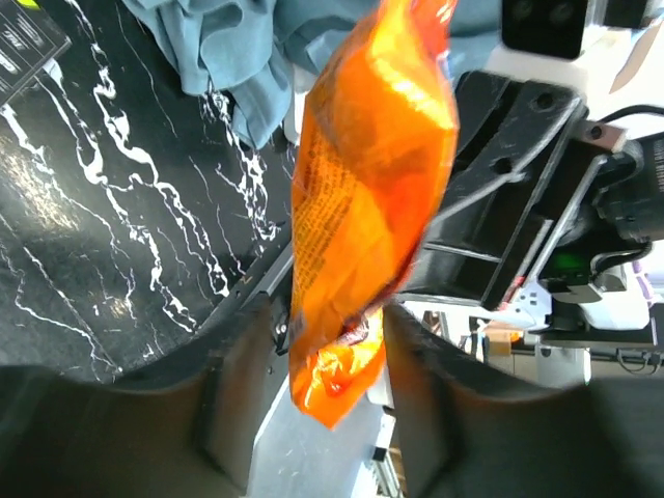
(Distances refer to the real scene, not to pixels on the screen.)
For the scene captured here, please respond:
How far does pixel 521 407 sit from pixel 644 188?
0.735ft

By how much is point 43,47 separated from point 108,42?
0.11 meters

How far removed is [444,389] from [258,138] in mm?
453

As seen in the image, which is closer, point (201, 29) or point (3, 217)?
point (3, 217)

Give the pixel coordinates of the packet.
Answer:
(363,187)

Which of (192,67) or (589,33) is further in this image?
(192,67)

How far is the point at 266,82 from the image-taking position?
1.459 ft

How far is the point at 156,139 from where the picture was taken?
1.208 ft

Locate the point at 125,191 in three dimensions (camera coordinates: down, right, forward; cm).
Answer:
(-5.2, -17.5, 33.8)

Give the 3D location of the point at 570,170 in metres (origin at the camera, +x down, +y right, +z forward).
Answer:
(-0.036, 0.103, 0.175)

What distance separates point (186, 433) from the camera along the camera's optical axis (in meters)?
0.06

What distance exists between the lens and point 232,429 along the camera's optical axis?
0.296 ft

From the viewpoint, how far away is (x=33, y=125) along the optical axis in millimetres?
276

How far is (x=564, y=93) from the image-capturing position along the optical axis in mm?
161

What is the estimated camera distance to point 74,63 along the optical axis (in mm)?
302

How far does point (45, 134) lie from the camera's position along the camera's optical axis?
28.2 centimetres

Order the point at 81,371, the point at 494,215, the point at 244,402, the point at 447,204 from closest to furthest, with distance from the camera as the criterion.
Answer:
1. the point at 244,402
2. the point at 447,204
3. the point at 494,215
4. the point at 81,371

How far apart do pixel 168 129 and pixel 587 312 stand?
481mm
